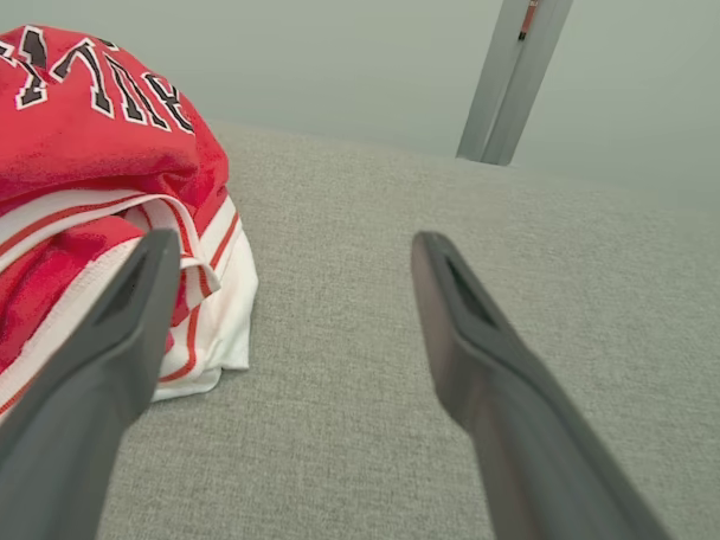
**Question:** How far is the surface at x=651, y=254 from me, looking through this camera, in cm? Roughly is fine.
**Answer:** 40 centimeters

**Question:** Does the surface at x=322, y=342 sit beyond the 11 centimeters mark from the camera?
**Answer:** yes

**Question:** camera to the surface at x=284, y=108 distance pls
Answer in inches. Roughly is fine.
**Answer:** 30 inches

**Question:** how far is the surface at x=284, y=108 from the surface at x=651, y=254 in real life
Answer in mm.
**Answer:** 497 millimeters

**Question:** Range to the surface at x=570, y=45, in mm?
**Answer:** 717 millimeters

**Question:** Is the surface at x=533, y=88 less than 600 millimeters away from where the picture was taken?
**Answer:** no

